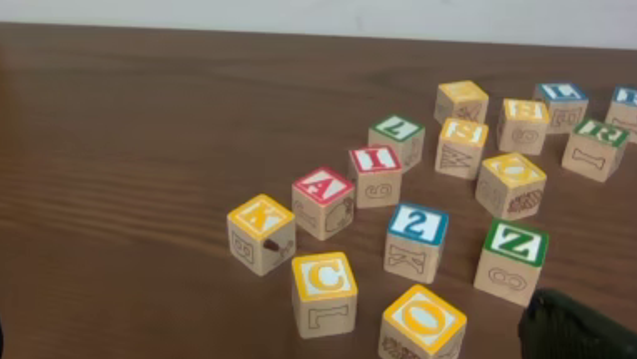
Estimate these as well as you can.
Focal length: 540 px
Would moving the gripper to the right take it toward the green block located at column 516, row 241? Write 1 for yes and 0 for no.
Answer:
1
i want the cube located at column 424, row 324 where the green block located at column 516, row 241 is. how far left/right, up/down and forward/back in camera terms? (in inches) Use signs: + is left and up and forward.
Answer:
-2.5, 1.2, 1.6
